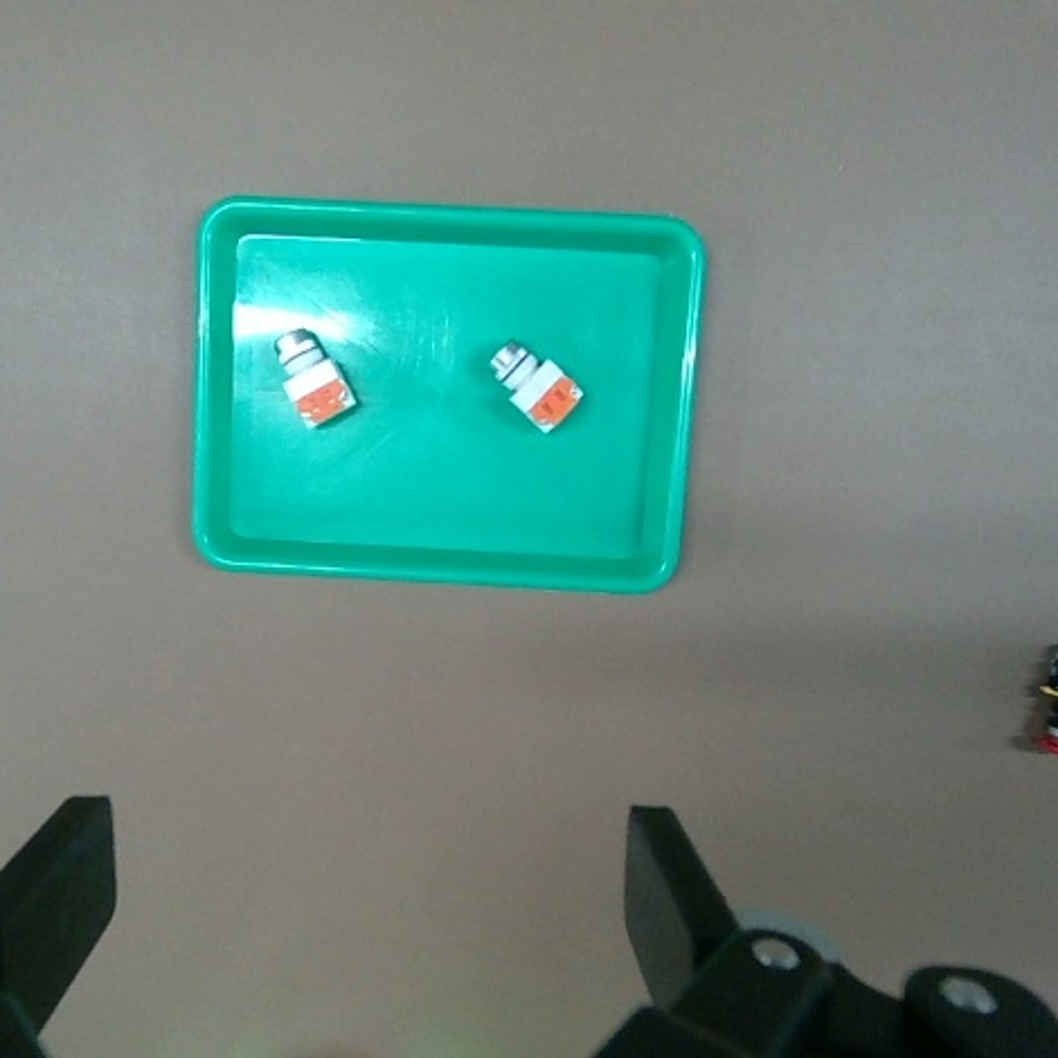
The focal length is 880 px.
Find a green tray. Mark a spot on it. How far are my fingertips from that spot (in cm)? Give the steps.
Where the fingertips would meet: at (371, 857), depth ≈ 16.4 cm
Green tray: at (431, 485), depth ≈ 62.3 cm
Ahead = object depth - fingertip depth = 62.3 - 16.4 = 45.9 cm
Right of the fingertips ≈ 1.4 cm
Down from the fingertips ≈ -9.2 cm
Straight-line distance = √(ahead² + right² + down²) = √(45.9² + 1.4² + (-9.2)²) = 46.8 cm
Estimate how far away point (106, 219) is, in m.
0.600
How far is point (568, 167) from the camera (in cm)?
59.0
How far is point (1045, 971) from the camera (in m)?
0.670
